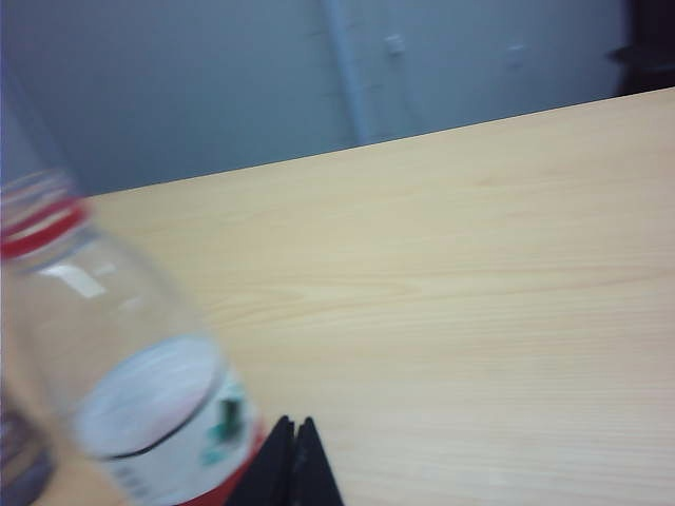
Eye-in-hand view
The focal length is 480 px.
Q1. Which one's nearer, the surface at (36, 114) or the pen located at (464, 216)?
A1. not in frame

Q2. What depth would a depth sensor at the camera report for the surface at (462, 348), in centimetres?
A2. 35.0 cm

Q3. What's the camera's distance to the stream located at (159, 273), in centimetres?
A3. no stream visible

